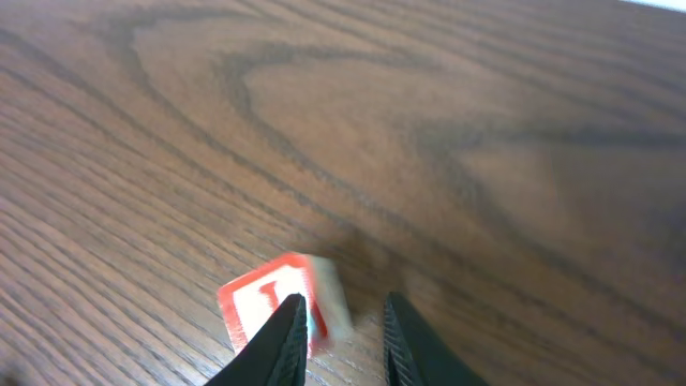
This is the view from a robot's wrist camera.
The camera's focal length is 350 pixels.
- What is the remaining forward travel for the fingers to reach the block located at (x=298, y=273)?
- 1.3 in.
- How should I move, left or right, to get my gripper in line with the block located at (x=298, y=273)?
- Left.
